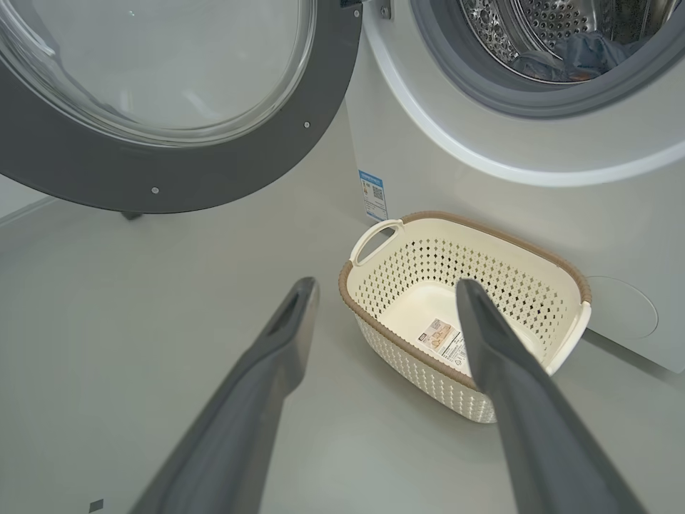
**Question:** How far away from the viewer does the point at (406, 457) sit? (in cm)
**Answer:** I'd say 40.6 centimeters.

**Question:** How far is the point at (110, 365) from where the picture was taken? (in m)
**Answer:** 0.576 meters or so.

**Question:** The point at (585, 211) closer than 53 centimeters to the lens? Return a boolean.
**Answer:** true

